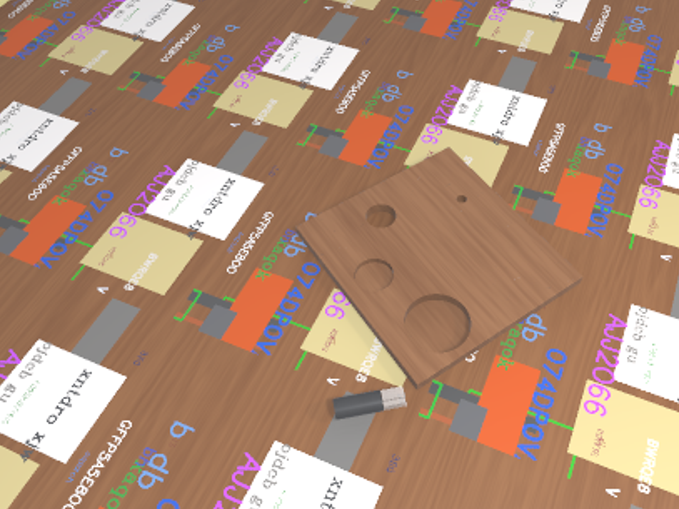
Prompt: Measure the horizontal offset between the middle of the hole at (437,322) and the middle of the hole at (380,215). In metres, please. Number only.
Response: 0.105

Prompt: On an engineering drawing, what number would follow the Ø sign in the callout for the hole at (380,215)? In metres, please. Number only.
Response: 0.024

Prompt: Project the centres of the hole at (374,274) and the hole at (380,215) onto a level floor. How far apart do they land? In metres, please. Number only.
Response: 0.056

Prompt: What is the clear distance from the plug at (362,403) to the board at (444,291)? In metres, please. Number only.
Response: 0.009

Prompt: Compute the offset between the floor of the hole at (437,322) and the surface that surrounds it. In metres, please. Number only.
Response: 0.008

